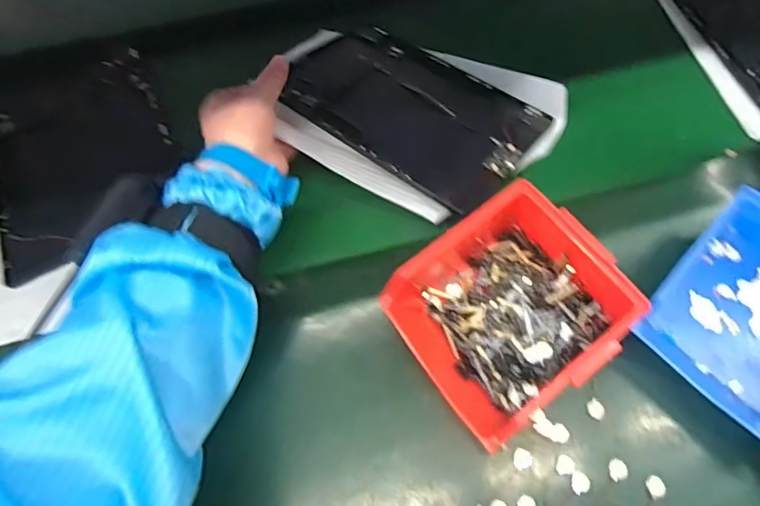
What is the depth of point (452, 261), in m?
0.32
